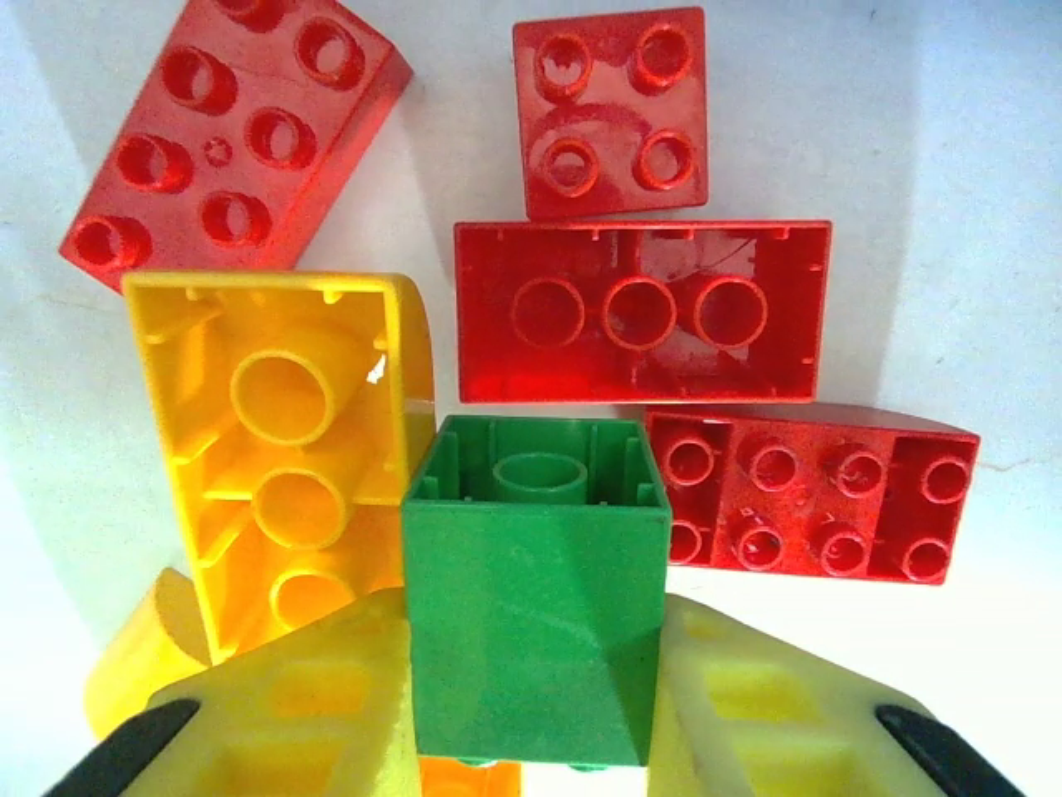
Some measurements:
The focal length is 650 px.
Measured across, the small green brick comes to 0.030 m.
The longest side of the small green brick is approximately 0.046 m.
